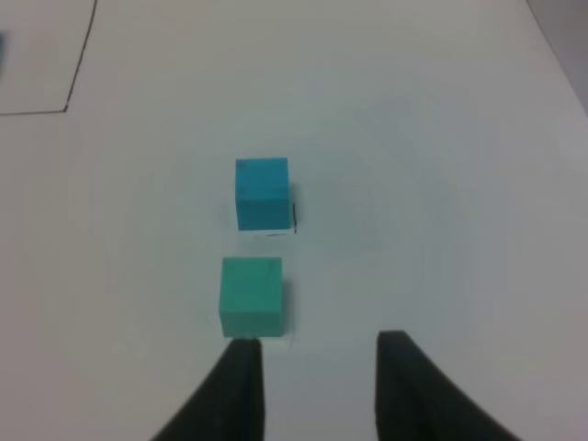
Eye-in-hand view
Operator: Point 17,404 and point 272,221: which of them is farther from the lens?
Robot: point 272,221
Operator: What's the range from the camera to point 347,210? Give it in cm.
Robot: 45.7 centimetres
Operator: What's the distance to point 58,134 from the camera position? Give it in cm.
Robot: 50.1 centimetres
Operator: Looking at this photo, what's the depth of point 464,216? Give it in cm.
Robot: 45.6 centimetres
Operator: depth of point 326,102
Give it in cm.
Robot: 53.9 centimetres
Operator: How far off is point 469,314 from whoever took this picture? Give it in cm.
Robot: 40.1 centimetres
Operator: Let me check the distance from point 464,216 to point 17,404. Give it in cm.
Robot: 34.8 centimetres
